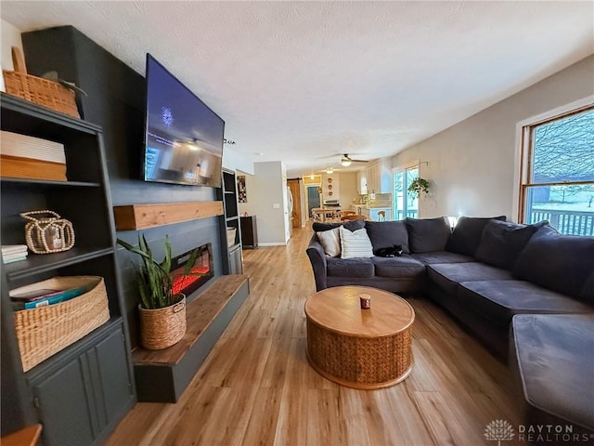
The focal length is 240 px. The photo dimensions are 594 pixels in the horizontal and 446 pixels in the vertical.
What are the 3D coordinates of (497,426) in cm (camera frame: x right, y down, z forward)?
(110, 112, 132)

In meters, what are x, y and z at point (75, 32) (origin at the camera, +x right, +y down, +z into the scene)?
(-1.32, -1.14, 1.43)

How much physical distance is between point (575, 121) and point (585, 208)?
857mm

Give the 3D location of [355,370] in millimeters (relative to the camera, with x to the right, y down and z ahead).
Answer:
(401, 1000, 1626)

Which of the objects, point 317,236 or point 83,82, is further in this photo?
point 317,236

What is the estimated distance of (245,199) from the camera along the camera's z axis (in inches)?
266

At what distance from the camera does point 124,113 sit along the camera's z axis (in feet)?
5.90

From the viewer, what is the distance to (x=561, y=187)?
2.53m

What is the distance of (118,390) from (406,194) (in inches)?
255

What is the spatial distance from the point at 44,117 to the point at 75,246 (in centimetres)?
69

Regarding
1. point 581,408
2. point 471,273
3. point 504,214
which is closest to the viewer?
point 581,408

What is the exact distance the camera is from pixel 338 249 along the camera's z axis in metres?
3.26

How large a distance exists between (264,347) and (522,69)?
136 inches

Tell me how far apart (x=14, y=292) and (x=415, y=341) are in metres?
2.70

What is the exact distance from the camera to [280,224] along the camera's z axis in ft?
22.1

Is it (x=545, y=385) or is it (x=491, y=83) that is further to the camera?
(x=491, y=83)

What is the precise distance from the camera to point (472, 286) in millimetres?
2043

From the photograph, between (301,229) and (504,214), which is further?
(301,229)

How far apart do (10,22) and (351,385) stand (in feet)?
9.84

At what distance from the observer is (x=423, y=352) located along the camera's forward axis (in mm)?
1942

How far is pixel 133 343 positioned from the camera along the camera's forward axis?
171cm

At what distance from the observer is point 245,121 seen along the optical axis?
3.20 m

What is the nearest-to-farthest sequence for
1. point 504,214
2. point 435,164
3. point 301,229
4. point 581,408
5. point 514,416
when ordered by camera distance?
point 581,408 → point 514,416 → point 504,214 → point 435,164 → point 301,229
